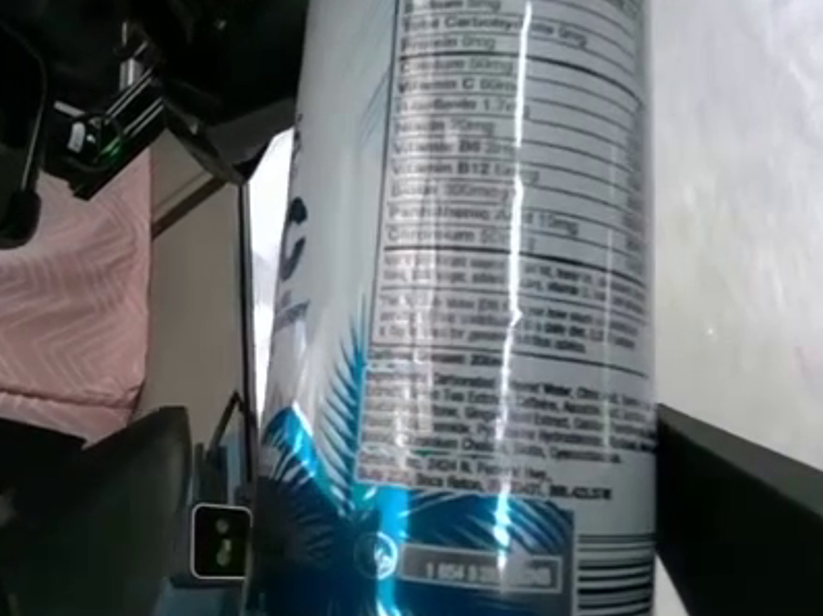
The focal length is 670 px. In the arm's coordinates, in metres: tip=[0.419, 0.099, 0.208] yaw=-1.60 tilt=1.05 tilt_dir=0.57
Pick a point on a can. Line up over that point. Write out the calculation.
Can: at (472, 321)
Where the gripper would land: (413, 434)
Gap right in the image ≈ 0.027 m
Gap up in the image ≈ 0.004 m
Image right, in the arm's axes = (cos(yaw), sin(yaw)) = (cos(-1.60), sin(-1.60)) = (-0.029, -1.000)
Image up, in the arm's axes = (-sin(yaw), cos(yaw)) = (1.000, -0.029)
Move = gap right × image right + gap up × image up = 0.027 × (-0.029, -1.000) + 0.004 × (1.000, -0.029) = (0.003, -0.027) m
Target = tip + move = (0.419, 0.099) + (0.003, -0.027) = (0.422, 0.072) m
Length of the move = √(0.003² + (-0.027)²) = 0.027 m
Lined up to begin with (within 0.02 m)? 0.027 ≥ 0.02, so no
